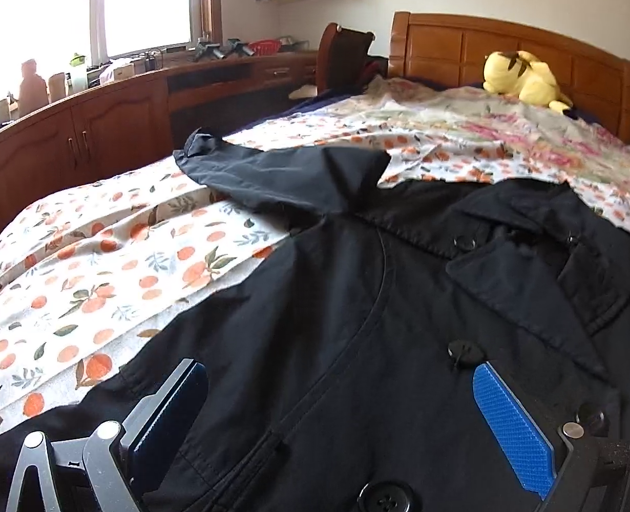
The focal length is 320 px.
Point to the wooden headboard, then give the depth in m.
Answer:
(512,41), 1.095 m

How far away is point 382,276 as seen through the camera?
0.816 ft

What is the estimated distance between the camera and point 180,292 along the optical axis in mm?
261

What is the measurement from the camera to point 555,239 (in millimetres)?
275

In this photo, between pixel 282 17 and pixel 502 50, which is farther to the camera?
pixel 282 17

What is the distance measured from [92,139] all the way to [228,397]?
1.041 metres

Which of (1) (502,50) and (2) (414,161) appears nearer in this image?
(2) (414,161)

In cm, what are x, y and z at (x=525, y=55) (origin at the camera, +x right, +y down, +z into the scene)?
(90.9, -92.7, 96.9)

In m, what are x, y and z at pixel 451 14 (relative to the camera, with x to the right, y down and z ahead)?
(0.706, -1.357, 1.242)

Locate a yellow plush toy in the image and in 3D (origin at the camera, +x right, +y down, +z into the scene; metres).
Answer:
(522, 77), at (0.903, -0.825, 1.024)

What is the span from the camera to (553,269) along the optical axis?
9.54 inches

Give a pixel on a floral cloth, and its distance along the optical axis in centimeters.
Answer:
(471, 128), 76.7 centimeters

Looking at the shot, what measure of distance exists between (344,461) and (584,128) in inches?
56.74

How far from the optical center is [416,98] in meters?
1.195

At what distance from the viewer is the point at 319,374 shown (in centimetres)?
17.4

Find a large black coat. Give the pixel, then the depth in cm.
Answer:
(394,313), 21.6 cm

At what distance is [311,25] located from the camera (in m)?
1.685

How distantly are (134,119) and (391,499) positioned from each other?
1199mm

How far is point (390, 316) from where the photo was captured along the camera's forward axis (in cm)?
21.3

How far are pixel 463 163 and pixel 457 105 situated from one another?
0.791 m

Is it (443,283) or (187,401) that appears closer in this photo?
(187,401)
